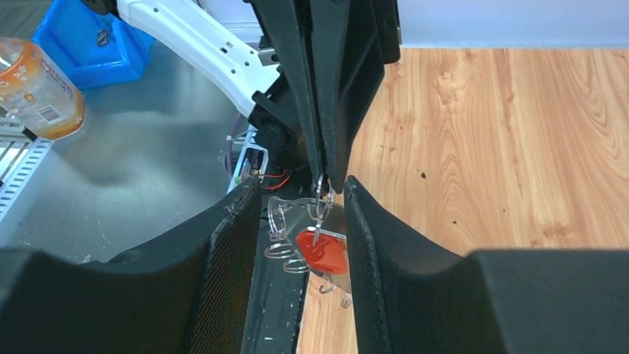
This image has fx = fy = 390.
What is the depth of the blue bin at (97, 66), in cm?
66.4
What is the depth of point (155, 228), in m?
0.53
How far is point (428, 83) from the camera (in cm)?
62.3
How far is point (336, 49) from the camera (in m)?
0.16
